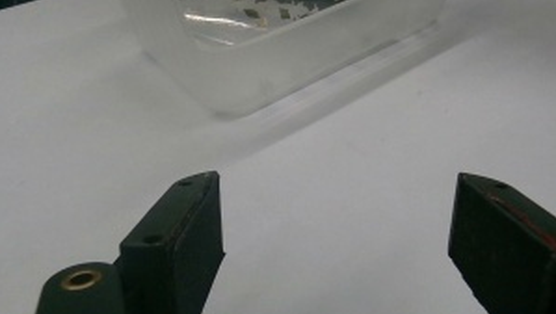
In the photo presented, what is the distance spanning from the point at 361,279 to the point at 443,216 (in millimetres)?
56

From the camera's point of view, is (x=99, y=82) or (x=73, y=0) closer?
(x=99, y=82)

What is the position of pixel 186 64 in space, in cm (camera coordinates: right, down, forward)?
(-5.2, -5.3, 23.9)

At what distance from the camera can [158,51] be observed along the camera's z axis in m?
0.277

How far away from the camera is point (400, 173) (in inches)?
8.51

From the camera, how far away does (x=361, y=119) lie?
24.9cm

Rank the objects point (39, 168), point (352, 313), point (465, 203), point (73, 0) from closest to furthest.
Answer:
point (465, 203), point (352, 313), point (39, 168), point (73, 0)

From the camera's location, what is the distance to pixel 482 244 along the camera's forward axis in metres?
0.085

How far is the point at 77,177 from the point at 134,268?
0.182 meters

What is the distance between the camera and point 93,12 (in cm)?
37.3

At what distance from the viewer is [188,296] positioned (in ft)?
0.249

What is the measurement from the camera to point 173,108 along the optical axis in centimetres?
26.8

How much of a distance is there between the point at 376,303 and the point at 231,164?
0.358 ft

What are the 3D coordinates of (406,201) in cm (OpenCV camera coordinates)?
(6.6, 2.3, 20.2)

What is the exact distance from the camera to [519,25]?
1.061 feet

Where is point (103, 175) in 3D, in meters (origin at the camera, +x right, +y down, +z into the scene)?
(-0.097, 0.011, 0.229)

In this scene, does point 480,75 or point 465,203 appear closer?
point 465,203

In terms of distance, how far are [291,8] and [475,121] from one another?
177mm

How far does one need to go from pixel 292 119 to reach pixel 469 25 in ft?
0.607

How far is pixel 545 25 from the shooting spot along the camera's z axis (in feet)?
1.056

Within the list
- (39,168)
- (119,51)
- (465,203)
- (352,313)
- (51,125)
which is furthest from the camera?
(119,51)

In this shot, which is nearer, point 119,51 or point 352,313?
point 352,313
